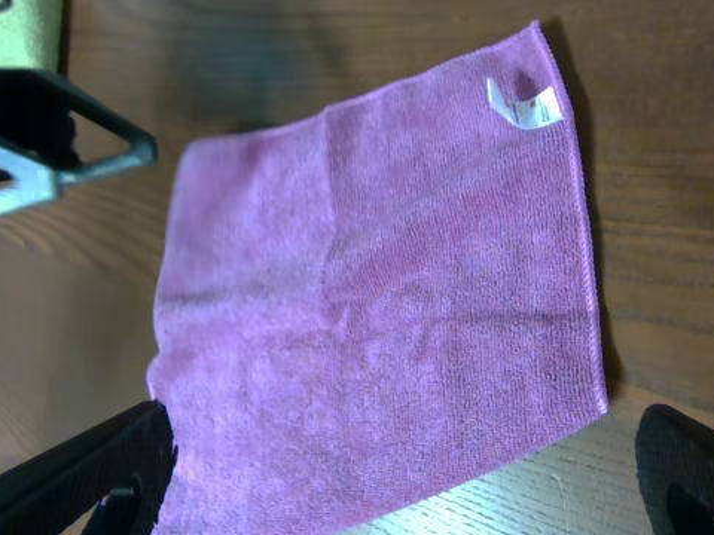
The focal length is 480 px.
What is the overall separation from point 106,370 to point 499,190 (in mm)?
346

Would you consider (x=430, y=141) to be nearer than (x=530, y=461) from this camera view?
No

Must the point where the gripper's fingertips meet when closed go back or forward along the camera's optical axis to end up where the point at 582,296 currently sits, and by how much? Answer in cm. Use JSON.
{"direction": "forward", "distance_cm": 10.2}

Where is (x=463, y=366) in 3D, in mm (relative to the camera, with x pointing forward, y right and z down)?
(222, 50, 46)

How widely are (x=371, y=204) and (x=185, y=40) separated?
233 mm

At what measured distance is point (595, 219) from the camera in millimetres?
203

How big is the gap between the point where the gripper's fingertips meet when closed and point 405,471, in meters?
0.155

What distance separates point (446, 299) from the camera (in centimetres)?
23.2

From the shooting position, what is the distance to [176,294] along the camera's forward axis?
336 millimetres

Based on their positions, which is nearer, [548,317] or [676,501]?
[676,501]

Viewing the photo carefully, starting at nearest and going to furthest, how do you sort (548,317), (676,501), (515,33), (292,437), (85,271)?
(676,501) → (548,317) → (515,33) → (292,437) → (85,271)

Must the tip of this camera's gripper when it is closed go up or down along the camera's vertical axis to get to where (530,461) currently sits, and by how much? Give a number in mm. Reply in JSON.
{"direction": "down", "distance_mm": 53}

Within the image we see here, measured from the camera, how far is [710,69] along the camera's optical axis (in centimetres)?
18.3

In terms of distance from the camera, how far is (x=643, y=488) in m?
0.089

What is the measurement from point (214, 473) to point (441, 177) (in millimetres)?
236

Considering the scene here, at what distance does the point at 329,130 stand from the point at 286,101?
5.0 centimetres

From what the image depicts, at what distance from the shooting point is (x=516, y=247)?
216mm

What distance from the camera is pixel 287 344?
11.51 inches

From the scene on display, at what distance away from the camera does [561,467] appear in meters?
0.203

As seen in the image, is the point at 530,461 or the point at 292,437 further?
the point at 292,437

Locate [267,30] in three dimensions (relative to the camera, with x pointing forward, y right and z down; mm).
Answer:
(335, -61, -163)

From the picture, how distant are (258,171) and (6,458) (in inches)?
15.65

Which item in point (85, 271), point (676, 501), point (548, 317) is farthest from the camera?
point (85, 271)

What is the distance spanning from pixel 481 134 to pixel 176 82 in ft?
0.874

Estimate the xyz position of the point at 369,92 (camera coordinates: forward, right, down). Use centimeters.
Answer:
(28.0, 0.8, -10.1)

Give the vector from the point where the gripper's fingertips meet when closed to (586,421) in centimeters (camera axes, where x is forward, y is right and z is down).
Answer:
(9.1, 8.4, 2.7)

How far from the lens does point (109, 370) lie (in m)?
0.402
